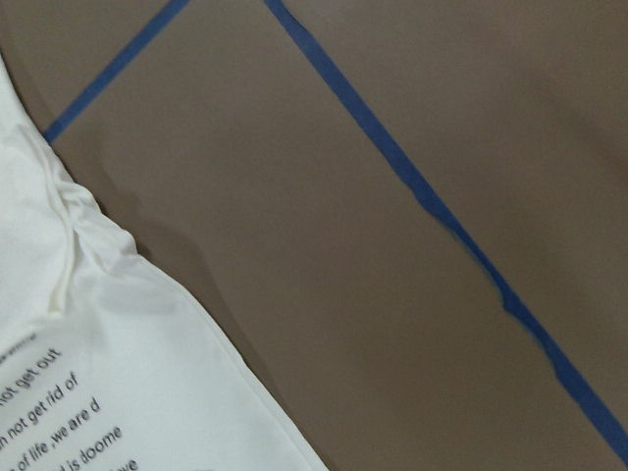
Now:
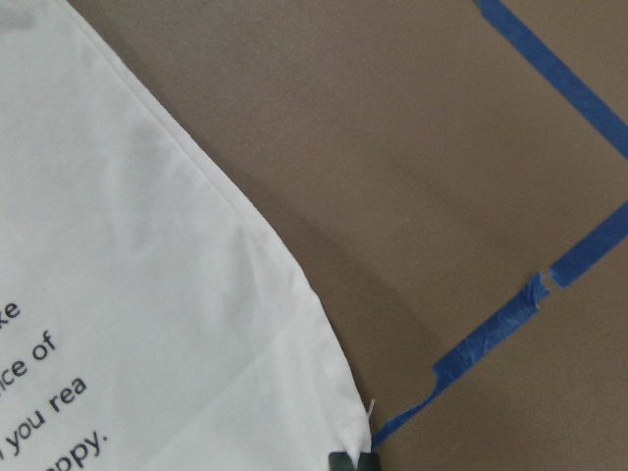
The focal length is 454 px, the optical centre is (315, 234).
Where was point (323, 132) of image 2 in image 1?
[397, 427]
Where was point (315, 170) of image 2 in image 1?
[389, 457]
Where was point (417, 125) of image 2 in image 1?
[480, 437]
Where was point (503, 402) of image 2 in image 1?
out of view
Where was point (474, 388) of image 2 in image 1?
out of view
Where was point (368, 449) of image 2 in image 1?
out of view
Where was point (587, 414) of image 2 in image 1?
out of view
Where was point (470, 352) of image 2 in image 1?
out of view
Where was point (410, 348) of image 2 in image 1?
out of view
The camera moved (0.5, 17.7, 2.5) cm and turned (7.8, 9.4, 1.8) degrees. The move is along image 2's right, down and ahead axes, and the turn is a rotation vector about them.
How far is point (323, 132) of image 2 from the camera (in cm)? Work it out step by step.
In image 1: (397, 427)
Lens distortion: small
With the camera's turn undone = (397, 427) rotated by (-7.8, -9.4, -1.8) degrees = (332, 499)
Parallax in y = 499 - 132 = 367 px
Pixels from centre = 499 - 234 = 265 px
Depth = (focal length * move down - pixels from centre * move ahead) / parallax = (454 * 17.7 - 265 * 2.5) / 367 = (8035.8 - 662.5) / 367 = 7373.3 / 367 = 20.1 cm
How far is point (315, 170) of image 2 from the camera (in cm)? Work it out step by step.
In image 1: (389, 457)
Lens distortion: small
With the camera's turn undone = (389, 457) rotated by (-7.8, -9.4, -1.8) degrees = (325, 534)
Parallax in y = 534 - 170 = 364 px
Pixels from centre = 534 - 234 = 300 px
Depth = (focal length * move down - pixels from centre * move ahead) / parallax = (454 * 17.7 - 300 * 2.5) / 364 = (8035.8 - 750) / 364 = 7285.8 / 364 = 20.0 cm
